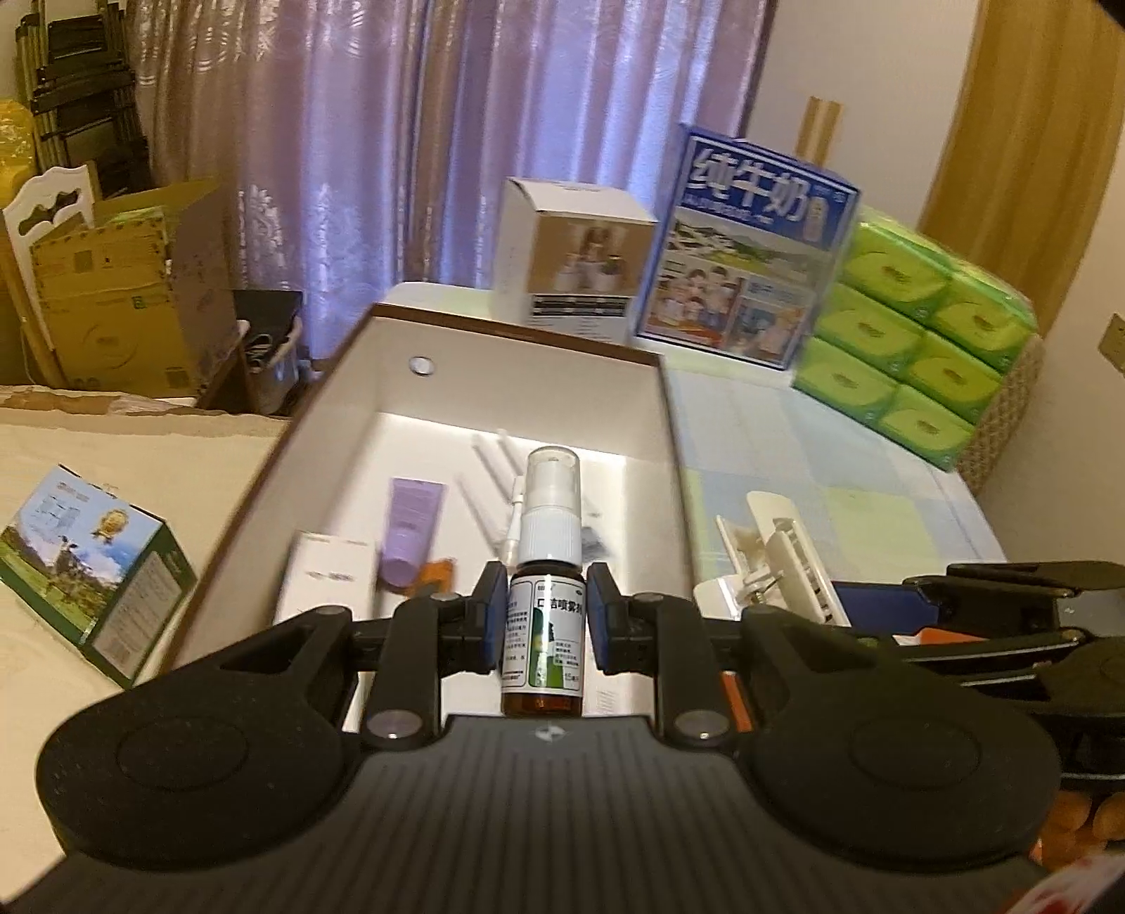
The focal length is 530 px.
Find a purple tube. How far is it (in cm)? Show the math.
Location: (415, 503)
Edge pixels: (385, 531), (433, 537)
Apparent span = sqrt((433 - 385)**2 + (537 - 531)**2) = 48 px
Real span ~ 3.5 cm
Distance = focal length * real span / apparent span = 530 * 3.5 / 48 = 38.6 cm
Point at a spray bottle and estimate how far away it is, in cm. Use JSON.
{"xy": [545, 636], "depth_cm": 12.9}
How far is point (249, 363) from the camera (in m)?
1.269
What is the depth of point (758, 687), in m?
0.077
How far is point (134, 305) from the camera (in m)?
0.749
